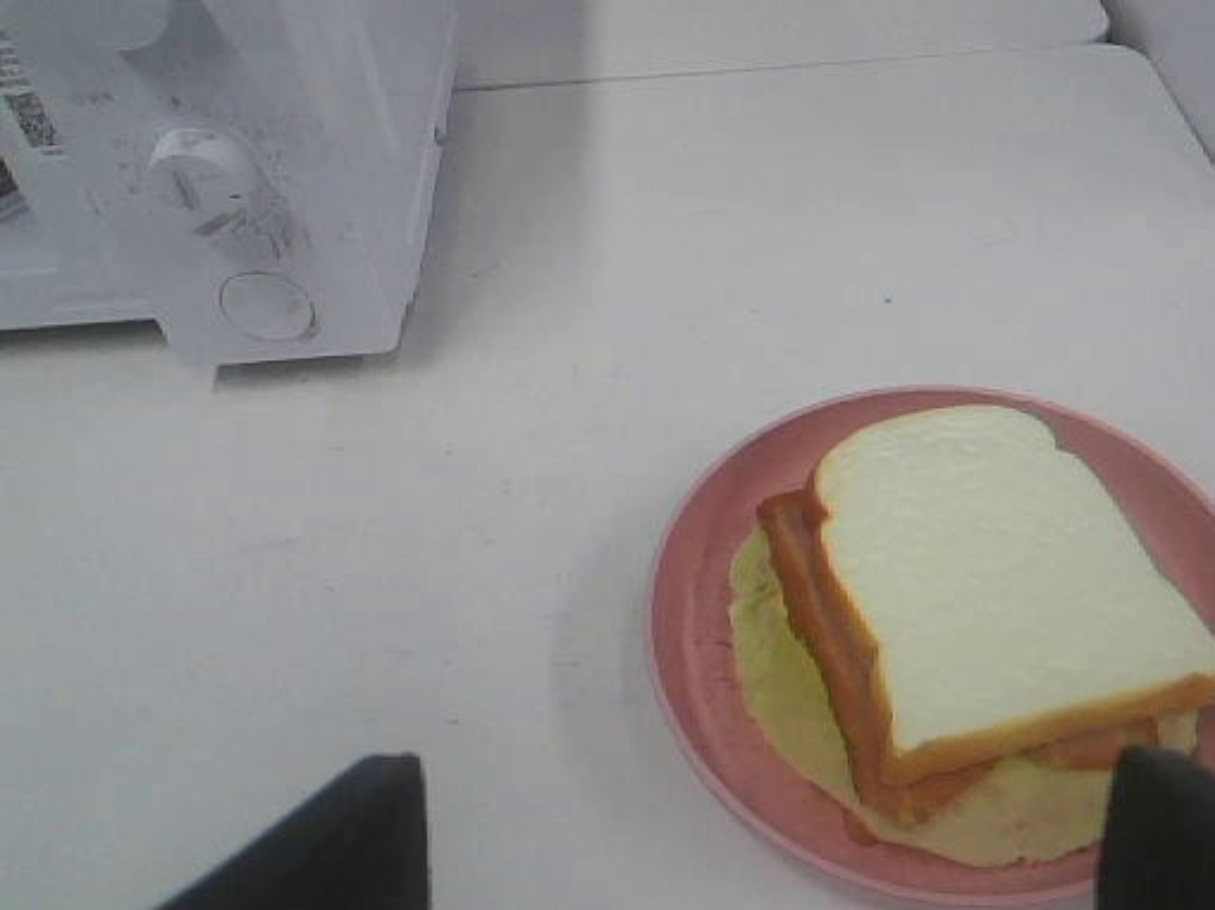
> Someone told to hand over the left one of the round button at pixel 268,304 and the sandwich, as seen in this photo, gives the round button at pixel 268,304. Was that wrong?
no
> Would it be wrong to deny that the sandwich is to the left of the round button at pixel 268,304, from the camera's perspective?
no
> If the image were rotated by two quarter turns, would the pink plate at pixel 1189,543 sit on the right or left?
left
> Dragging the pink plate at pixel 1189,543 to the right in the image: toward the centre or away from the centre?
away from the centre
